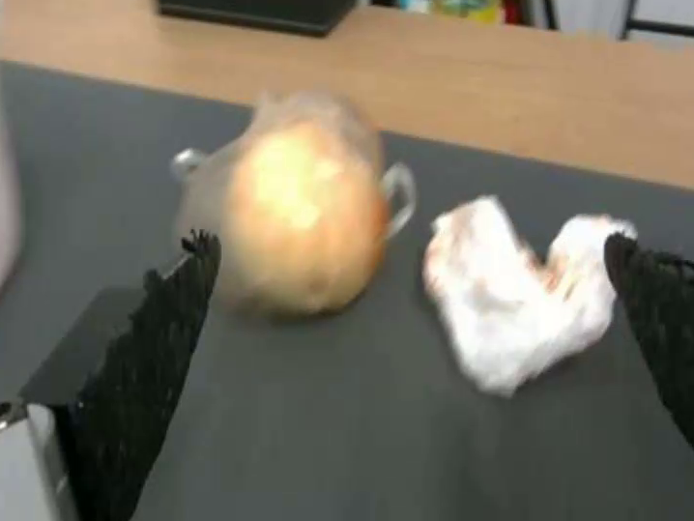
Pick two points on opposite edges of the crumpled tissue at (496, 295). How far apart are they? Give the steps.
True span ≈ 7.4 cm
Edge pixels: (424, 283), (613, 315)
Span in the image = sqrt((613 - 424)^2 + (315 - 283)^2) = 192 px
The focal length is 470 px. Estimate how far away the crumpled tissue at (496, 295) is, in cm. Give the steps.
Depth = focal length * true span / span in the image = 470 * 7.4 / 192 = 18.1 cm
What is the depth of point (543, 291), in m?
0.180
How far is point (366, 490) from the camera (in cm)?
15.3
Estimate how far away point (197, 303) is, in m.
0.108
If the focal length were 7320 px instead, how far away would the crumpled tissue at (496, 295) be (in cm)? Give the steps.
Depth = focal length * true span / span in the image = 7320 * 7.4 / 192 = 282.1 cm
